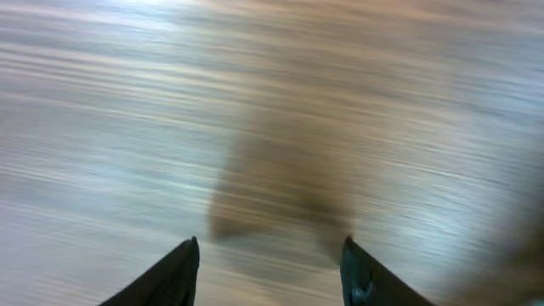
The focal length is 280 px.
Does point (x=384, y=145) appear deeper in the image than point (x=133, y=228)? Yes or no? no
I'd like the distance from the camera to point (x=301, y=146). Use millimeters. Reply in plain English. Its depth is about 81 mm.
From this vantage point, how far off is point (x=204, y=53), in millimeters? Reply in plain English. Close to 74 mm.
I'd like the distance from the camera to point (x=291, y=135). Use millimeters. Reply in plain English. Close to 80 mm.
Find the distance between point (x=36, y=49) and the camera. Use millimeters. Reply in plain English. 82 mm from the camera.
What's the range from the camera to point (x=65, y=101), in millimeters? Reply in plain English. About 88 mm from the camera.
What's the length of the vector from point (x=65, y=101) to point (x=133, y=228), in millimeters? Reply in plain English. That's roughly 52 mm.
